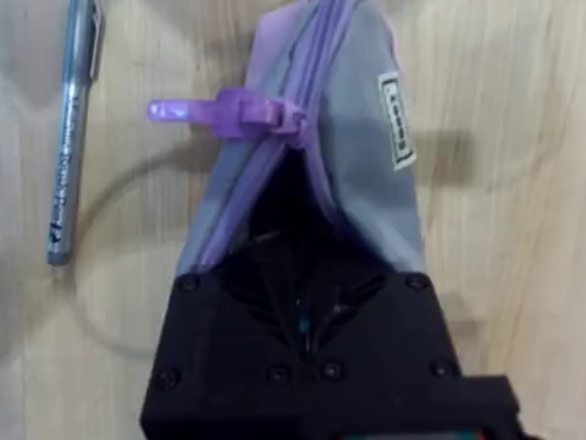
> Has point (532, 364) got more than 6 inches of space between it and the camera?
yep
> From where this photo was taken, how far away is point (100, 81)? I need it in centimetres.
23.7 centimetres
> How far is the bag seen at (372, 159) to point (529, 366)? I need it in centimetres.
19.2 centimetres
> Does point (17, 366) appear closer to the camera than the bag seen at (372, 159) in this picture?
nope
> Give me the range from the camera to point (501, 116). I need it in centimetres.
24.7 centimetres
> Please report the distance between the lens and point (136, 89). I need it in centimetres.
23.8 centimetres
